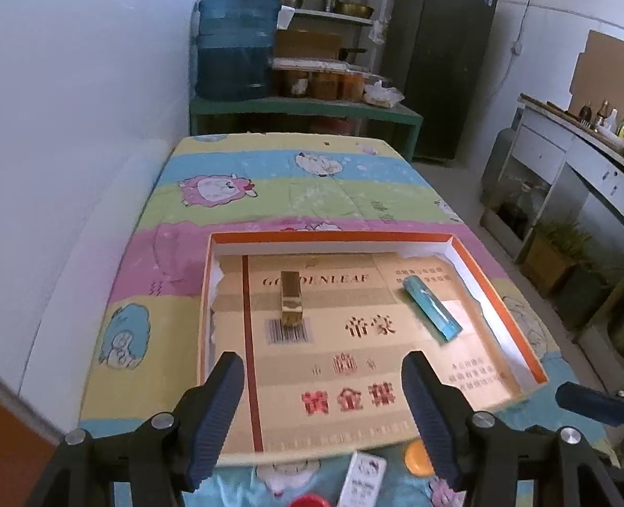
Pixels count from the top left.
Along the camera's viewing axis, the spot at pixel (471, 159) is 2.175 m out.
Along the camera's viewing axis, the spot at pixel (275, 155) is 0.590 m out.
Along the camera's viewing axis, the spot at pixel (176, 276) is 0.316 m out.
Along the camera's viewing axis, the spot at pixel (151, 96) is 0.444 m out.
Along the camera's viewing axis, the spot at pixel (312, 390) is 0.233 m out.
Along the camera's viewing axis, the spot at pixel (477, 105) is 2.007 m out.
